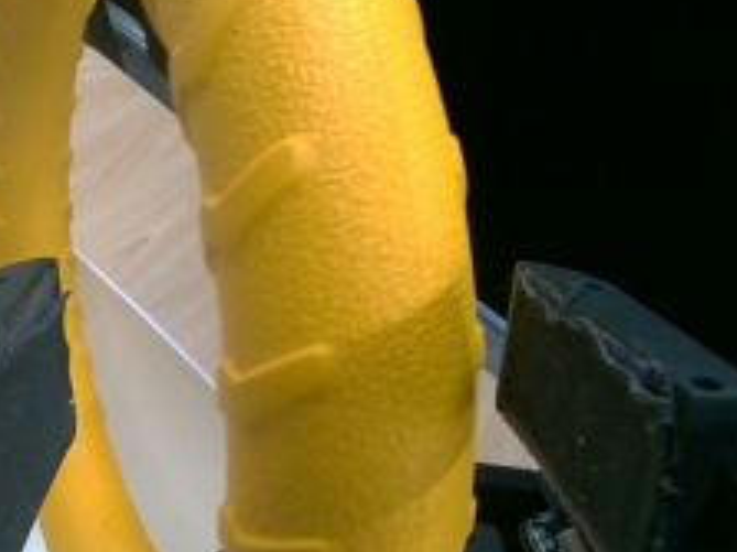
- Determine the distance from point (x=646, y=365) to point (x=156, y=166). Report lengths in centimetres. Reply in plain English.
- The vector from point (x=646, y=365) to point (x=156, y=166) has a length of 60.6 centimetres.
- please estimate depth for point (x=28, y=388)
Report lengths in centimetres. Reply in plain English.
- Point (x=28, y=388) lies at roughly 8.3 centimetres from the camera.
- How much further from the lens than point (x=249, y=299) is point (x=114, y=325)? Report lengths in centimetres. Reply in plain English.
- The distance from the camera to point (x=114, y=325) minus the distance to point (x=249, y=299) comes out to 26.9 centimetres.
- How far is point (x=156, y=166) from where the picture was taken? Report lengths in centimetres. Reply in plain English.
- Along the camera's viewing axis, point (x=156, y=166) is 63.7 centimetres out.
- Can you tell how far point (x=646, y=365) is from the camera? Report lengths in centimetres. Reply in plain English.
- The camera's distance to point (x=646, y=365) comes out to 8.4 centimetres.
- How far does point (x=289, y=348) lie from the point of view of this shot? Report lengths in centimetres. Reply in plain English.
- The distance from the camera to point (x=289, y=348) is 8.0 centimetres.
